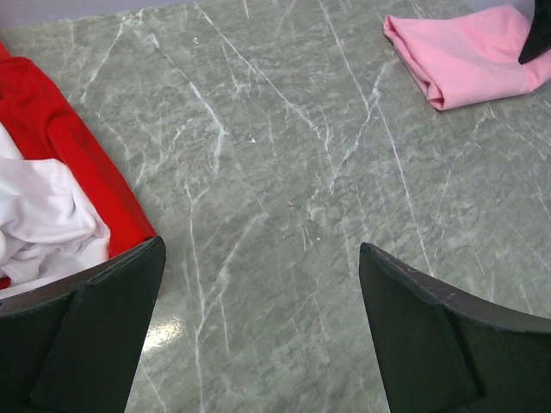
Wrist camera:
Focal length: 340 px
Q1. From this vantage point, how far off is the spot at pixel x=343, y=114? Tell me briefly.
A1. Along the camera's viewing axis, the spot at pixel x=343, y=114 is 19.9 inches out.

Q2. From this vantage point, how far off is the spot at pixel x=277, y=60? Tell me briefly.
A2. Along the camera's viewing axis, the spot at pixel x=277, y=60 is 20.8 inches out.

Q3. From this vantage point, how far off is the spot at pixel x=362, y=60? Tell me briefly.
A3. Along the camera's viewing axis, the spot at pixel x=362, y=60 is 22.4 inches out.

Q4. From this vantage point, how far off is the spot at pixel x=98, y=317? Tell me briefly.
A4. Along the camera's viewing axis, the spot at pixel x=98, y=317 is 3.7 inches out.

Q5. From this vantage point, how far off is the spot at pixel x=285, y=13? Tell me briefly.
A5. Along the camera's viewing axis, the spot at pixel x=285, y=13 is 23.0 inches out.

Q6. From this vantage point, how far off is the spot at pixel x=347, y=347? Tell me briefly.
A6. Along the camera's viewing axis, the spot at pixel x=347, y=347 is 14.2 inches out.

